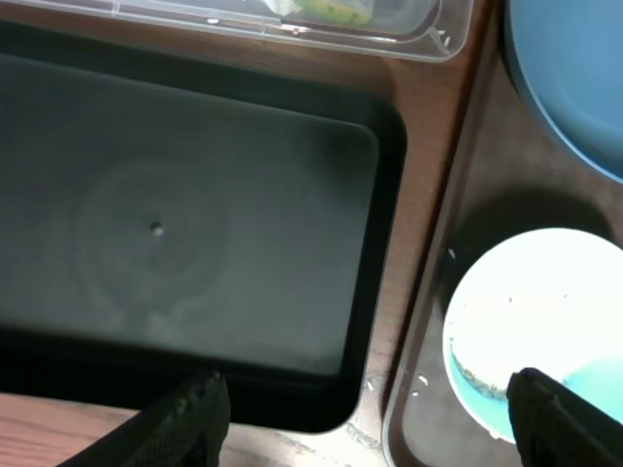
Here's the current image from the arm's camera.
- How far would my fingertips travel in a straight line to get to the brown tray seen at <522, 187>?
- ~0.219 m
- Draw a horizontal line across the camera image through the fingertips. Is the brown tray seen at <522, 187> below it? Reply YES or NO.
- NO
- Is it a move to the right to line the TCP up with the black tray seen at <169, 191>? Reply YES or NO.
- NO
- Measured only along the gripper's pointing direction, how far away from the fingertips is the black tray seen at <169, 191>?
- ~0.177 m
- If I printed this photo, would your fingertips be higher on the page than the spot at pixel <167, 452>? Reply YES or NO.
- YES
